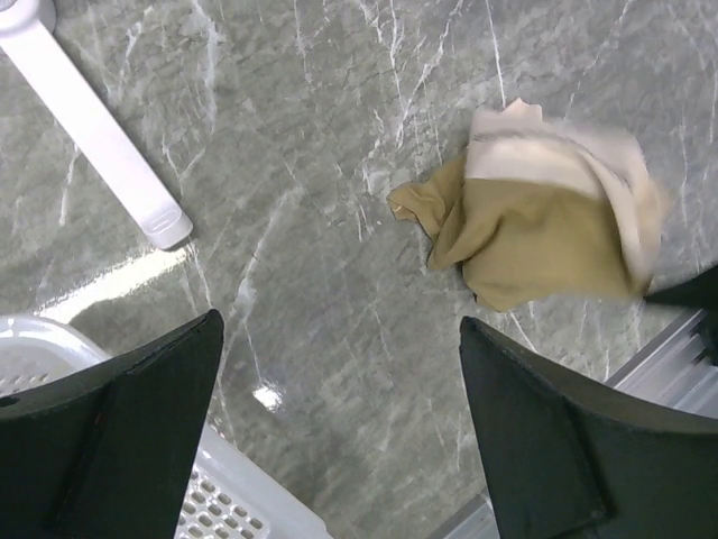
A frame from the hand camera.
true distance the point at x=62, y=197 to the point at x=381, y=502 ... 335 millimeters
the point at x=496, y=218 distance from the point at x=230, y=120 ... 214 millimeters
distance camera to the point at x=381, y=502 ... 363 millimeters
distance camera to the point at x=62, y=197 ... 295 millimeters
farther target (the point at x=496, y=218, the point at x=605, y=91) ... The point at x=605, y=91
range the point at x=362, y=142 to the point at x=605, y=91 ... 273 millimeters
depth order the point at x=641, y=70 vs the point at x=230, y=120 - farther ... The point at x=641, y=70
